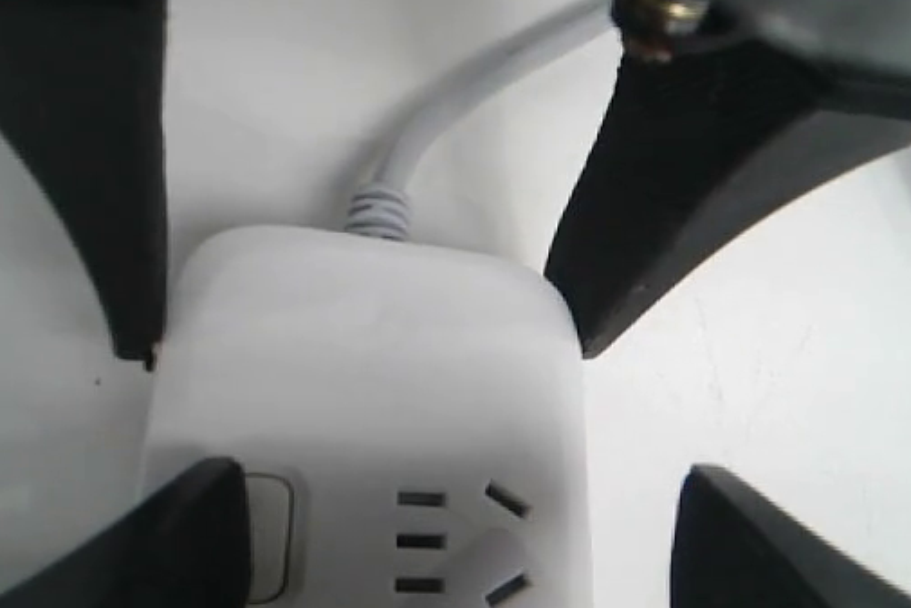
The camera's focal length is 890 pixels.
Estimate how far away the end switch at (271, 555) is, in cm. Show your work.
True size ≈ 1.8 cm
Endpoints: (269, 474), (273, 599)
Size in pixels = √((273 − 269)² + (599 − 474)²) = 125 px
Depth = focal length × true size ÷ size in pixels = 890 × 1.8 ÷ 125 = 12.8 cm
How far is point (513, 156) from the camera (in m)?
0.198
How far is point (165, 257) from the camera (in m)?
0.129
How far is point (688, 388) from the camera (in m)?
0.196
